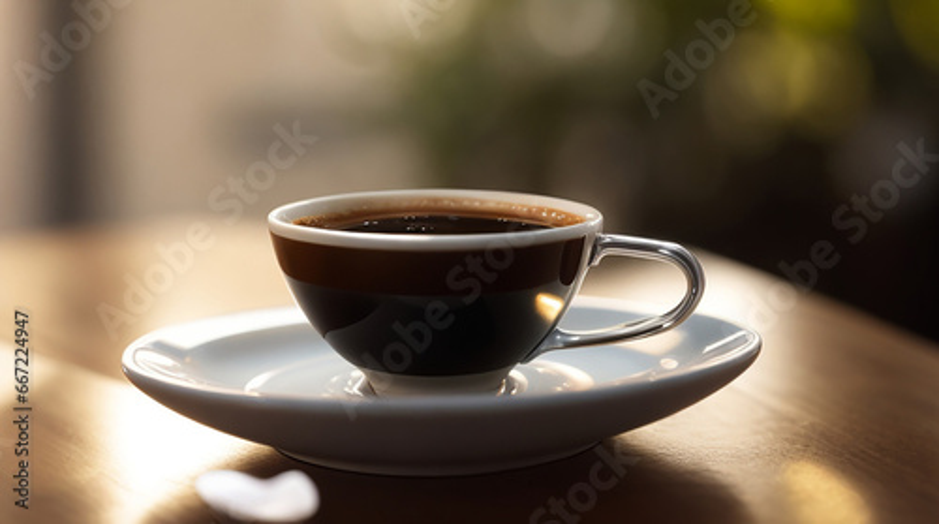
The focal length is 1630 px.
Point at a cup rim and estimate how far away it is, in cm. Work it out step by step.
Position in the image: (429, 241)
Endpoints: (267, 222), (601, 222)
Size in the image = 601 - 267 = 334 px
Physical size ≈ 8.4 cm
Depth = focal length × physical size / size in the image = 1630 × 8.4 / 334 = 41.0 cm
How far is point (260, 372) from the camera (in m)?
0.43
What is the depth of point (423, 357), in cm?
39.3
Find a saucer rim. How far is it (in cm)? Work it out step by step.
Position in the image: (432, 402)
Endpoints: (123, 369), (759, 352)
Size in the image = √((759 - 123)² + (369 - 352)²) = 636 px
Physical size ≈ 14.7 cm
Depth = focal length × physical size / size in the image = 1630 × 14.7 / 636 = 37.7 cm
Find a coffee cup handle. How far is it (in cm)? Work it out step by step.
Position in the image: (641, 323)
Endpoints: (523, 361), (692, 254)
Size in the image = √((692 - 523)² + (361 - 254)²) = 200 px
Physical size ≈ 5.1 cm
Depth = focal length × physical size / size in the image = 1630 × 5.1 / 200 = 41.6 cm
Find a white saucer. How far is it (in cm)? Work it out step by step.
Position in the image: (432, 429)
Endpoints: (134, 384), (754, 355)
Size in the image = √((754 - 134)² + (384 - 355)²) = 621 px
Physical size ≈ 13.9 cm
Depth = focal length × physical size / size in the image = 1630 × 13.9 / 621 = 36.5 cm
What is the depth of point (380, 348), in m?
0.40
